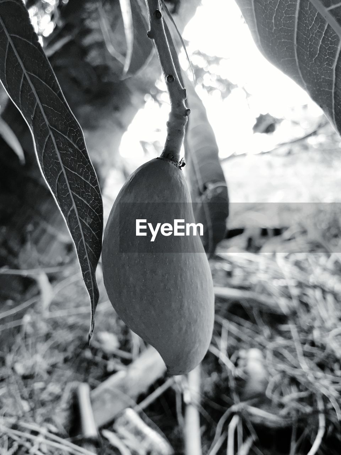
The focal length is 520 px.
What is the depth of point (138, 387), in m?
0.46
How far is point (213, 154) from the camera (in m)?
0.36
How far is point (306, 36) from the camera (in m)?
0.25
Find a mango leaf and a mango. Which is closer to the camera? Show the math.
Mango leaf: pixel (201, 164), depth ≈ 36.6 cm
Mango: pixel (160, 267), depth ≈ 23.4 cm
Comparison: 23.4 < 36.6
Closer: mango
